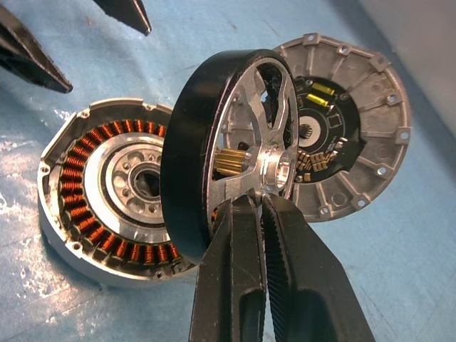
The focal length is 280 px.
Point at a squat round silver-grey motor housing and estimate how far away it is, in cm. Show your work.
Location: (102, 221)
Opposite edges: (97, 102), (122, 285)
Size in pixels = sqrt((122 - 97)^2 + (285 - 102)^2) = 185 px
True size: about 9.5 cm
Distance = focal length * true size / size in pixels = 280 * 9.5 / 185 = 14.4 cm
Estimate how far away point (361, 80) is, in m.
0.13
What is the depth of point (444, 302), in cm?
29.5
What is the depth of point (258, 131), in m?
0.11
